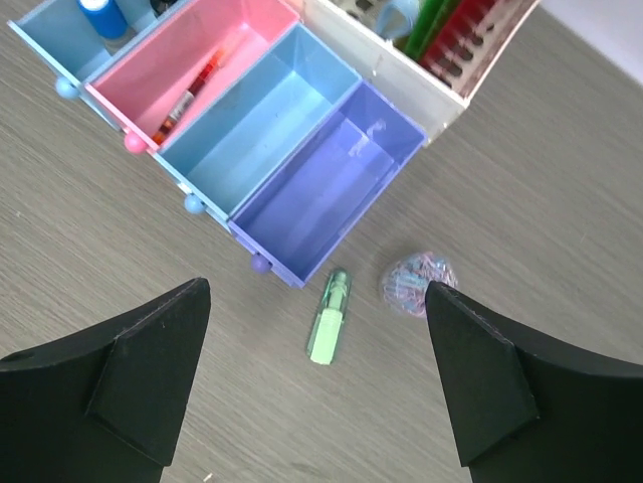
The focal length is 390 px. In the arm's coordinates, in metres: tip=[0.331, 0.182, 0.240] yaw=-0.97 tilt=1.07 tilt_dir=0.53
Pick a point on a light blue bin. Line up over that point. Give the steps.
Light blue bin: at (248, 131)
Going straight down, the gripper lands at: (289, 306)
Offset right in the image ≈ -0.044 m
Offset up in the image ≈ 0.166 m
Image right, in the arm's axes = (cos(yaw), sin(yaw)) = (cos(-0.97), sin(-0.97)) = (0.565, -0.825)
Image up, in the arm's axes = (-sin(yaw), cos(yaw)) = (0.825, 0.565)
Move = offset right · image right + offset up · image up = -0.044 · (0.565, -0.825) + 0.166 · (0.825, 0.565) = (0.112, 0.130) m
Target = tip + move = (0.331, 0.182) + (0.112, 0.130) = (0.443, 0.312) m
Length of the move = √(0.112² + 0.130²) = 0.172 m
Lined up already (within 0.02 m)? 0.172 ≥ 0.02, so no
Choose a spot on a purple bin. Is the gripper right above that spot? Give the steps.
Purple bin: at (293, 221)
Going straight down, the gripper lands at: (289, 306)
Offset right in the image ≈ 0.002 m
Offset up in the image ≈ 0.080 m
Image right, in the arm's axes = (cos(yaw), sin(yaw)) = (cos(-0.97), sin(-0.97)) = (0.565, -0.825)
Image up, in the arm's axes = (-sin(yaw), cos(yaw)) = (0.825, 0.565)
Move = offset right · image right + offset up · image up = 0.002 · (0.565, -0.825) + 0.080 · (0.825, 0.565) = (0.067, 0.044) m
Target = tip + move = (0.331, 0.182) + (0.067, 0.044) = (0.398, 0.226) m
Length of the move = √(0.067² + 0.044²) = 0.080 m
Lined up (within 0.02 m)? 0.080 ≥ 0.02, so no
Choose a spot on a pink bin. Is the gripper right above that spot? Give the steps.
Pink bin: at (142, 88)
Going straight down, the gripper lands at: (289, 306)
Offset right in the image ≈ -0.135 m
Offset up in the image ≈ 0.186 m
Image right, in the arm's axes = (cos(yaw), sin(yaw)) = (cos(-0.97), sin(-0.97)) = (0.565, -0.825)
Image up, in the arm's axes = (-sin(yaw), cos(yaw)) = (0.825, 0.565)
Move = offset right · image right + offset up · image up = -0.135 · (0.565, -0.825) + 0.186 · (0.825, 0.565) = (0.077, 0.216) m
Target = tip + move = (0.331, 0.182) + (0.077, 0.216) = (0.408, 0.398) m
Length of the move = √(0.077² + 0.216²) = 0.229 m
Lined up (within 0.02 m)? 0.229 ≥ 0.02, so no
